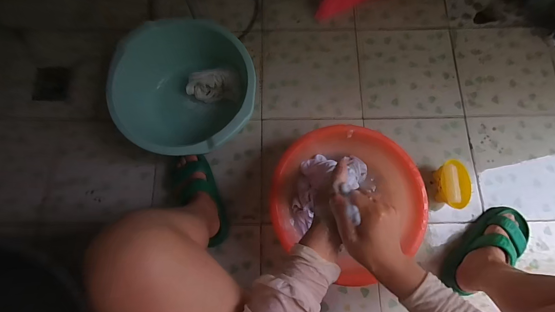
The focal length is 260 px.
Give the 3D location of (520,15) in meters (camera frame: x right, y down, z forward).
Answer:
(0.794, -0.457, 0.851)

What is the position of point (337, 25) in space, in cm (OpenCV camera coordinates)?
(19.7, -42.9, 85.8)

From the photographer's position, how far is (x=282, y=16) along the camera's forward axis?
87.2 centimetres

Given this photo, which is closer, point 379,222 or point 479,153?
point 379,222

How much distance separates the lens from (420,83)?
79.6cm

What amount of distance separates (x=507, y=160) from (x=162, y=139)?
969 mm

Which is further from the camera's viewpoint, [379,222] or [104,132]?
[104,132]

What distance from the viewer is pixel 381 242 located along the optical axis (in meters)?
0.32

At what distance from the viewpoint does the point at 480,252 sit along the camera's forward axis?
613 millimetres

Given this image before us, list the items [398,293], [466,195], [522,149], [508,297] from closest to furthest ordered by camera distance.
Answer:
[398,293] → [508,297] → [466,195] → [522,149]

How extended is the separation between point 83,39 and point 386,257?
1202mm

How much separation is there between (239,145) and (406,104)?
20.22 inches

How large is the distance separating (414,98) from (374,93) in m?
0.12

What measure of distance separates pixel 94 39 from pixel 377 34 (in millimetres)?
1006

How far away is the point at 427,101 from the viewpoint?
30.88 inches

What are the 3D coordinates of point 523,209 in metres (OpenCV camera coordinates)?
(0.668, 0.145, 0.706)

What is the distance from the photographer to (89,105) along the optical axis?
2.653 ft

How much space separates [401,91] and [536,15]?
0.53 m

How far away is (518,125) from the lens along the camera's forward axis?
2.486ft

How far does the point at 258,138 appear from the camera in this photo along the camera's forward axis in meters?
0.78

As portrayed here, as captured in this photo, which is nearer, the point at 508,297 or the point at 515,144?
the point at 508,297

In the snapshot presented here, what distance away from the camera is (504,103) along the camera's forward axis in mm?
777

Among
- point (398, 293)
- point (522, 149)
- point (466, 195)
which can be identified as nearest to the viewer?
point (398, 293)
